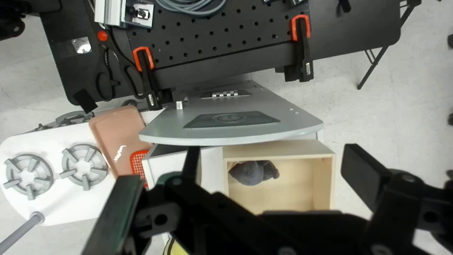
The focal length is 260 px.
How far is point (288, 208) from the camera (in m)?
0.38
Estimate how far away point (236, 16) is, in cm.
43.0
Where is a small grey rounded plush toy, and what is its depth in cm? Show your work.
Position in the image: (252, 172)
Opposite edges: (233, 177), (275, 167)
Span in pixels = √((275 − 233)² + (177 − 167)²) = 43 px
Real span ≈ 5.6 cm
Depth = focal length × real span ÷ span in pixels = 260 × 5.6 ÷ 43 = 33.9 cm
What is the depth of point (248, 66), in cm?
45.9
